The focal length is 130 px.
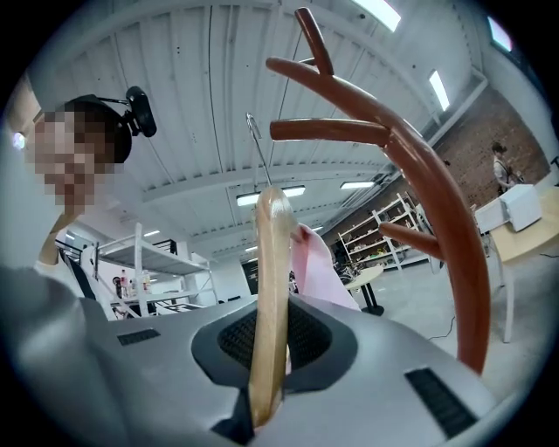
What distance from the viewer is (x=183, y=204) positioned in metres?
2.09

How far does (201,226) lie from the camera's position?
297.1 centimetres

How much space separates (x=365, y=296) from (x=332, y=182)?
2651 millimetres

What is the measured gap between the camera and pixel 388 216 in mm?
3526

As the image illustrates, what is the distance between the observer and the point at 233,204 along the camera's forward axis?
266.3 cm

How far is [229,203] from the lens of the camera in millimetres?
2591

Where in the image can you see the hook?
[258, 148]

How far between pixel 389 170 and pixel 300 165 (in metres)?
3.05

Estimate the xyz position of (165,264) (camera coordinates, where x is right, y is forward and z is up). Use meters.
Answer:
(-1.465, 1.385, -0.485)

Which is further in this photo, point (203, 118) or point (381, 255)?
point (381, 255)

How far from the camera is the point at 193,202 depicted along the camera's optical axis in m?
2.14

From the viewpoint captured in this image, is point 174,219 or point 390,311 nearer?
point 390,311

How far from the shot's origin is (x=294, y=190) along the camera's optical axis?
2.29 metres

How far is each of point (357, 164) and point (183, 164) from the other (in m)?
3.43

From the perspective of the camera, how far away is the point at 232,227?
3.58 meters

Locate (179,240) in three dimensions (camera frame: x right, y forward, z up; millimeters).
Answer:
(-2346, 2720, -327)

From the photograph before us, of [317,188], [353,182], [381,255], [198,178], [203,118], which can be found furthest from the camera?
[381,255]

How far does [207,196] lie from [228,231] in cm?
151.9
